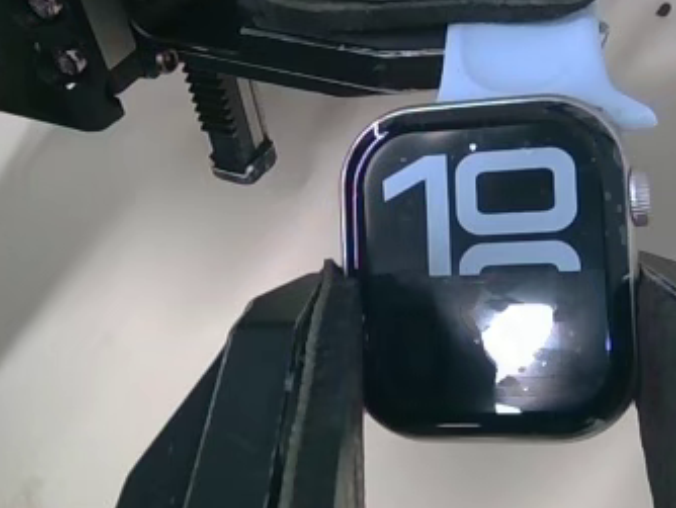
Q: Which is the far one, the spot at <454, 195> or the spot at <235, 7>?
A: The spot at <235, 7>
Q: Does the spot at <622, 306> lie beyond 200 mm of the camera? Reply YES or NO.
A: NO
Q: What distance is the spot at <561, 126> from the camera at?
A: 92 mm
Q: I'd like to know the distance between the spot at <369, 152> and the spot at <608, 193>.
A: 29 mm
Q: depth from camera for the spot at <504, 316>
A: 92 mm
